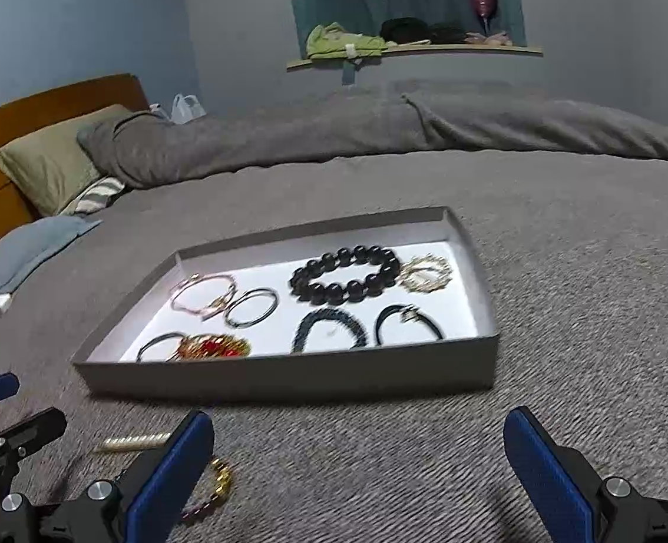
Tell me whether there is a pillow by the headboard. Yes, there is.
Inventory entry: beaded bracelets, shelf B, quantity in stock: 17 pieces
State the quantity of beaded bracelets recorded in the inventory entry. The entry records 17 pieces in stock.
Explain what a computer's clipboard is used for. It temporarily holds copied or cut data so that it can be pasted elsewhere.
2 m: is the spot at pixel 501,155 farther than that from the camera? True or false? false
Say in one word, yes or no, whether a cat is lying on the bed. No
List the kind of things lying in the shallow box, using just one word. Bracelets
